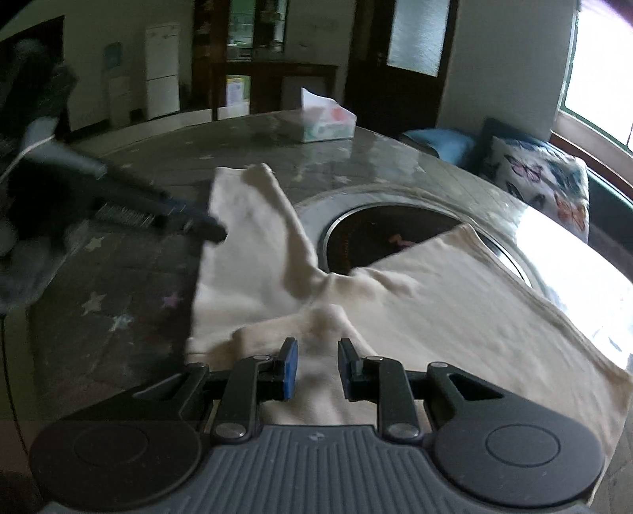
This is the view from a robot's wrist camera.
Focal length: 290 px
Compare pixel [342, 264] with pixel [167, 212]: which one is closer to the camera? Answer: pixel [167, 212]
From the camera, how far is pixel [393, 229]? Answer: approx. 32.3 cm
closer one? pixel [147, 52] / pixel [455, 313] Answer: pixel [455, 313]
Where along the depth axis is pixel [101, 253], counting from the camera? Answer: approx. 23.8 cm
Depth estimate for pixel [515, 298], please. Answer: approx. 24.8 cm
